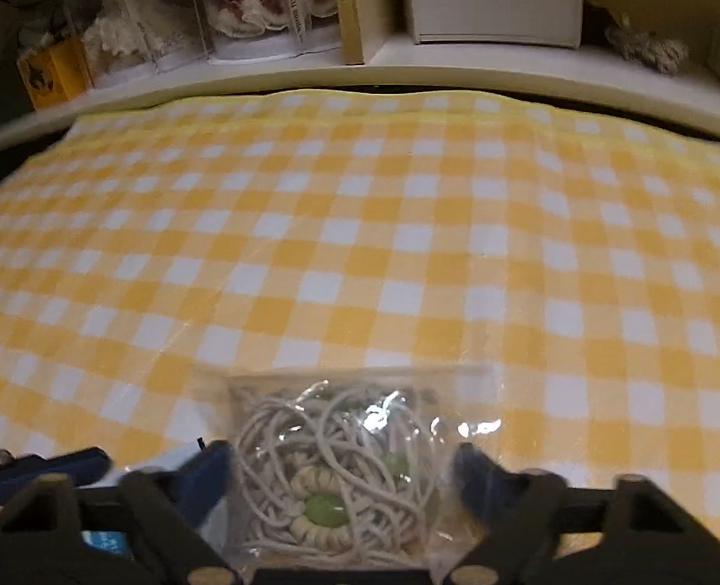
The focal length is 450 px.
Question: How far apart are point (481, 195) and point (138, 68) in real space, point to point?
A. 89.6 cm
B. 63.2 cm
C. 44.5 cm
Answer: C

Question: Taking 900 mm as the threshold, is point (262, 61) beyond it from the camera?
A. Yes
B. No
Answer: B

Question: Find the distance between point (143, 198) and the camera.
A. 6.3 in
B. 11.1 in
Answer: B

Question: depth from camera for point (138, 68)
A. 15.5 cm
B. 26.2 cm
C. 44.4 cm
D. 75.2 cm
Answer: C

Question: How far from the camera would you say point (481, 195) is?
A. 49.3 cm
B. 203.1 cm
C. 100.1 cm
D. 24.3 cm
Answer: D

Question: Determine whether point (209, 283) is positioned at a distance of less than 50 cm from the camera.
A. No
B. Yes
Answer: B

